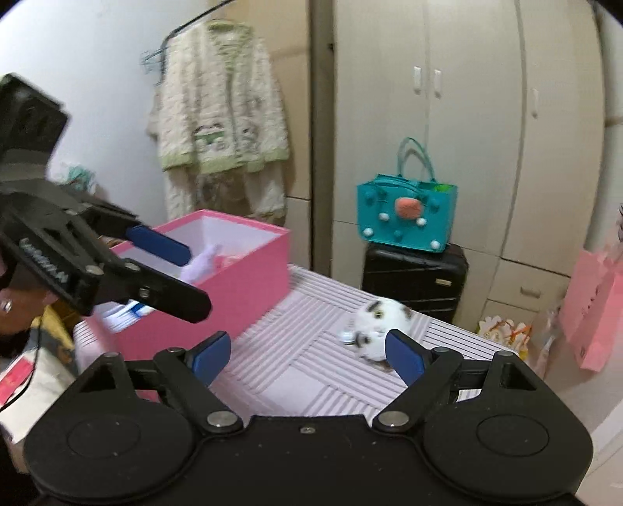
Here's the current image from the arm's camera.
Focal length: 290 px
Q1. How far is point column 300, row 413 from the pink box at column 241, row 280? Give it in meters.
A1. approx. 0.17 m

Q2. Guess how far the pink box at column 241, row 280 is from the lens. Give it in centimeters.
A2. approx. 35 cm

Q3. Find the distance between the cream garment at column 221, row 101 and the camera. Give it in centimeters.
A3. approx. 93 cm

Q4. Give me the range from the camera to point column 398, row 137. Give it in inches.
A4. approx. 36 in

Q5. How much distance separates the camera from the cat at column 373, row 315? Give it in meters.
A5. approx. 0.32 m

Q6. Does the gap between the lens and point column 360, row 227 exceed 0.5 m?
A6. yes

